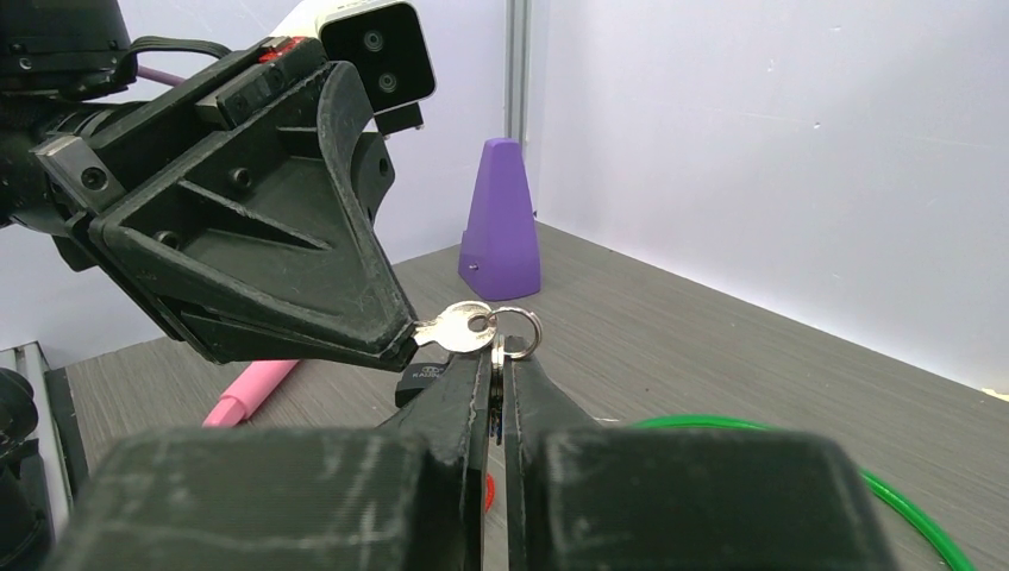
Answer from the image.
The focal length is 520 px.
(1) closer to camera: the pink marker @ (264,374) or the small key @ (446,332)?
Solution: small key
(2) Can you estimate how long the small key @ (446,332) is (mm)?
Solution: 19
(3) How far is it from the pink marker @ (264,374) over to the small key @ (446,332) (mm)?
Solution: 437
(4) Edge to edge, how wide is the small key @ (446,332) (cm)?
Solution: 1.2
